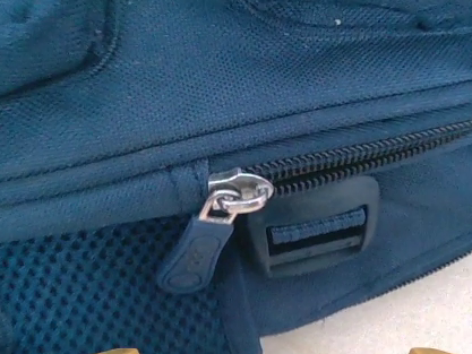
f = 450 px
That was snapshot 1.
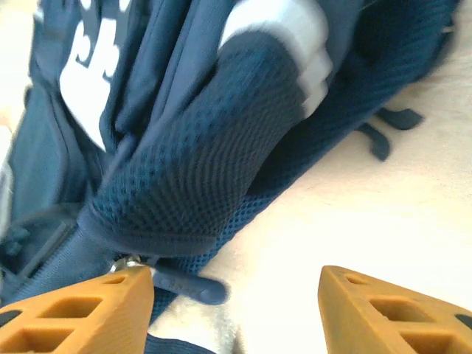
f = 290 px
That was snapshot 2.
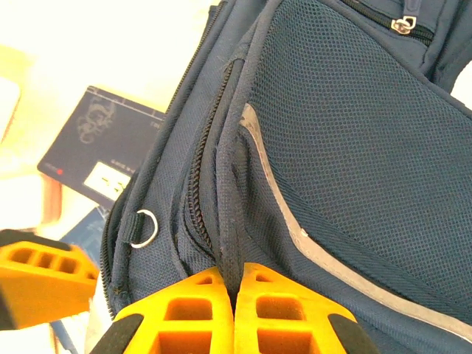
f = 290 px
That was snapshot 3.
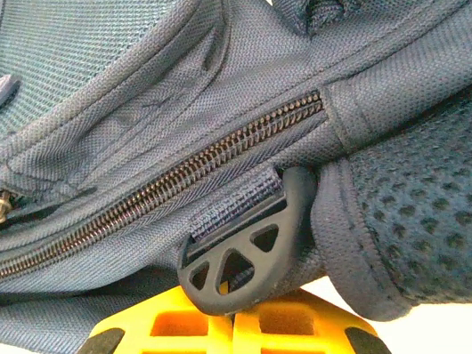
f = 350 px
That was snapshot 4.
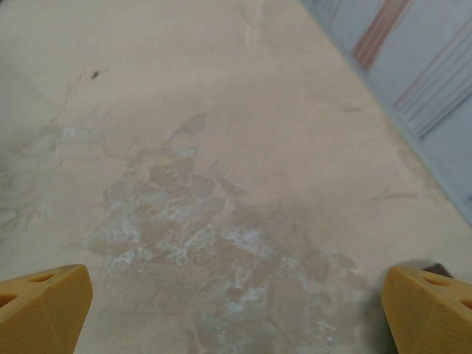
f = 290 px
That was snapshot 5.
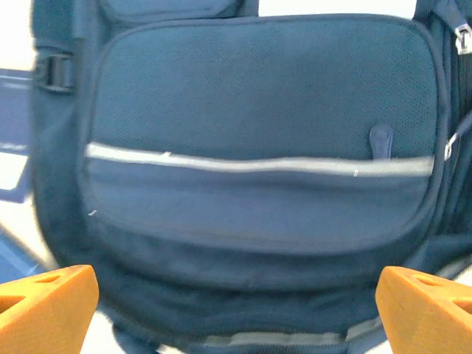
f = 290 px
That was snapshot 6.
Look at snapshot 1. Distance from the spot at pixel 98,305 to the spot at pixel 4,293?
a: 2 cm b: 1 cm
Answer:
a
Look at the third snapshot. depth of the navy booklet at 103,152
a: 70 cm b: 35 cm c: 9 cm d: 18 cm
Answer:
b
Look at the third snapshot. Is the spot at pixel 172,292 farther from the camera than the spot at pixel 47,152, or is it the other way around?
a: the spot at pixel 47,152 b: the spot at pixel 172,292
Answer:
a
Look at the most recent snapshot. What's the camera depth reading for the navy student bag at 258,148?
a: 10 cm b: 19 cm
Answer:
b
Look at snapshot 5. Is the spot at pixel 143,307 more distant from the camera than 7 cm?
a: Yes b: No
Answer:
a
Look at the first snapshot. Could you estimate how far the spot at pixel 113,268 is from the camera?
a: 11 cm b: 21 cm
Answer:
a
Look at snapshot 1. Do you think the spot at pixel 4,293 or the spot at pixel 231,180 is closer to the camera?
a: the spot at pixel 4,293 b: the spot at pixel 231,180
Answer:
b
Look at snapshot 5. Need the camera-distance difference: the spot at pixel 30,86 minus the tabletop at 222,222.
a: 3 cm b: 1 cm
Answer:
a
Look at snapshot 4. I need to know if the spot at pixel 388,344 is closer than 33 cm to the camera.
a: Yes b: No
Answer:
a
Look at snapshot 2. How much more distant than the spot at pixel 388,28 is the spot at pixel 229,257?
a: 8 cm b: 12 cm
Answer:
a
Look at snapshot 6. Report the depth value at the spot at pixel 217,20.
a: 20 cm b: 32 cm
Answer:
a
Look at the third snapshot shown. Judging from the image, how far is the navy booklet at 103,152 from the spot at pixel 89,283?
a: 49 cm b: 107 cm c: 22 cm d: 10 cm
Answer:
c
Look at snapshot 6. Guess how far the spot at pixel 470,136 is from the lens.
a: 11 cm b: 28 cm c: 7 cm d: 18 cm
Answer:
d
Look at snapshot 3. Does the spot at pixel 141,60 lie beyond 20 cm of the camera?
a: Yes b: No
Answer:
a
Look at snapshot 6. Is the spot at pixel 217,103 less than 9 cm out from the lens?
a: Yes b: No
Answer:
b
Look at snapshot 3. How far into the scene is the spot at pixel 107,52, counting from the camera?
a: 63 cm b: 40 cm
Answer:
b
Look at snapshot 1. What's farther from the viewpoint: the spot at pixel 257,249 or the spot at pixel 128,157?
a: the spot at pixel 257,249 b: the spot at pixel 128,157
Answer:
a
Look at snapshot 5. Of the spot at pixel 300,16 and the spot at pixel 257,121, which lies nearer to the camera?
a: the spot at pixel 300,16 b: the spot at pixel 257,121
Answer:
b
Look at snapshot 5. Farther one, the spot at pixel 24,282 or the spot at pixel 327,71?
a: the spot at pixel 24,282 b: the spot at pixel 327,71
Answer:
b
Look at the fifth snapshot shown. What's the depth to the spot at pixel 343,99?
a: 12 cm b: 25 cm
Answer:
b
